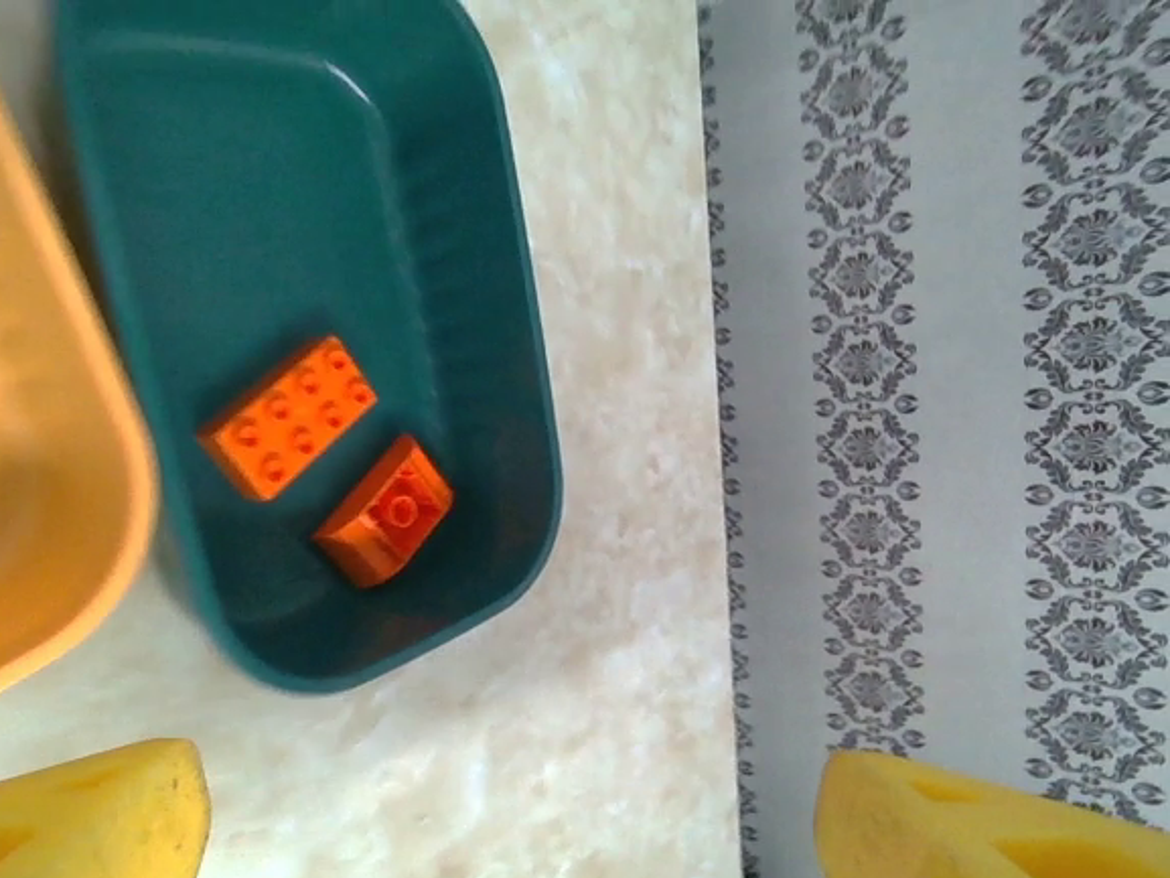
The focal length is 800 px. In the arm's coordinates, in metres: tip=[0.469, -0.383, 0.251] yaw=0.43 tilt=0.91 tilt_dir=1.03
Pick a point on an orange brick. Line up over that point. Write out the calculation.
Orange brick: pixel (284, 424)
Where the gripper would land: (35, 616)
Gap right in the image ≈ 0.091 m
Gap up in the image ≈ 0.060 m
Image right, in the arm's axes = (cos(yaw), sin(yaw)) = (cos(0.43), sin(0.43)) = (0.909, 0.417)
Image up, in the arm's axes = (-sin(yaw), cos(yaw)) = (-0.417, 0.909)
Move = gap right · image right + gap up · image up = 0.091 · (0.909, 0.417) + 0.060 · (-0.417, 0.909) = (0.058, 0.092) m
New position = tip + move = (0.469, -0.383) + (0.058, 0.092) = (0.527, -0.291) m
Distance to move = √(0.058² + 0.092²) = 0.109 m
Lined up before moving (within 0.02 m)? 0.109 ≥ 0.02, so no
